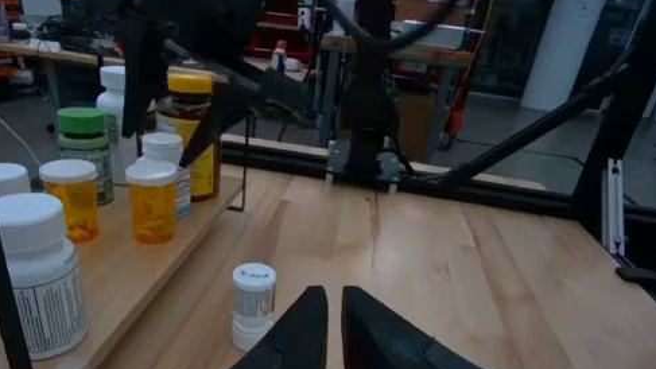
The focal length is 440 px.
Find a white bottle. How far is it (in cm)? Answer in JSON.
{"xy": [38, 248], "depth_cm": 24.6}
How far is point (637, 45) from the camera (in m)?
0.59
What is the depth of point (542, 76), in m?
4.49
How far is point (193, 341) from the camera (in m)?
0.36
